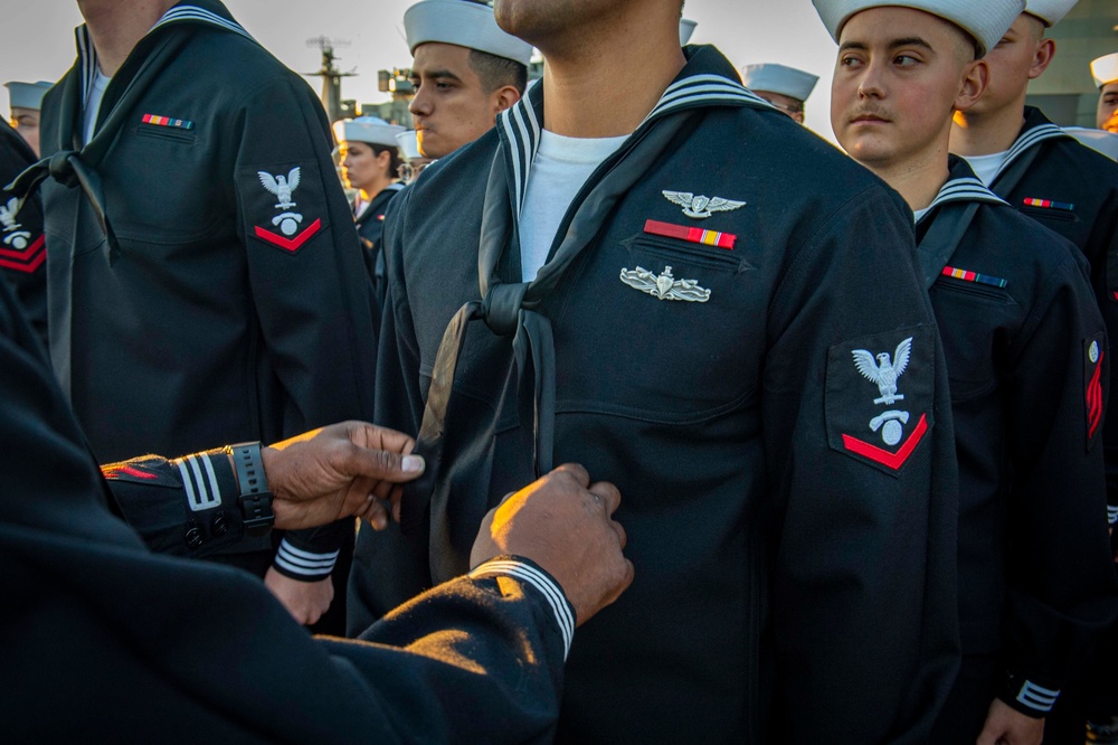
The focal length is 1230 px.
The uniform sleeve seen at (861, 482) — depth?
931mm
